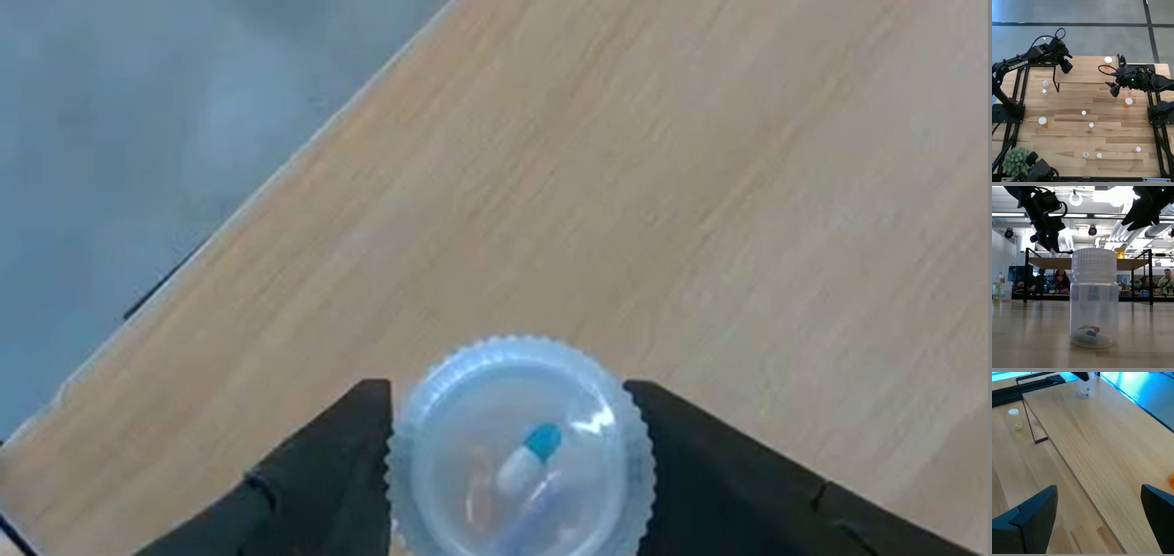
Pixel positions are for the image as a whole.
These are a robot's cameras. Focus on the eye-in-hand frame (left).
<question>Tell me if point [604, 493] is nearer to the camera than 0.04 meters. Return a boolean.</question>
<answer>false</answer>
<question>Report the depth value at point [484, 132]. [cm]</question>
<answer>16.2</answer>
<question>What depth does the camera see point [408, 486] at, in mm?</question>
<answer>94</answer>
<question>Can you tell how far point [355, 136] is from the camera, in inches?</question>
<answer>6.3</answer>
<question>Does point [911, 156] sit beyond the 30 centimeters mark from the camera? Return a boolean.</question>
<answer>false</answer>
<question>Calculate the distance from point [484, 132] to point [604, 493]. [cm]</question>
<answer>8.8</answer>
